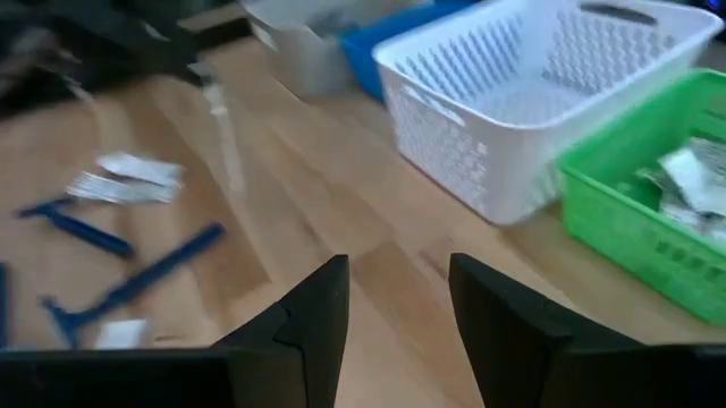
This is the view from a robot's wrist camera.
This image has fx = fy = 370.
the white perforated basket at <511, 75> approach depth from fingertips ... 287 mm
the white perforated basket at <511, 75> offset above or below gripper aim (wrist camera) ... up by 48 mm
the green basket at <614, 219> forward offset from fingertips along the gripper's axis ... 82 mm
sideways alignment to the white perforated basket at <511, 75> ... right by 128 mm
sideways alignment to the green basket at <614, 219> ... right by 118 mm
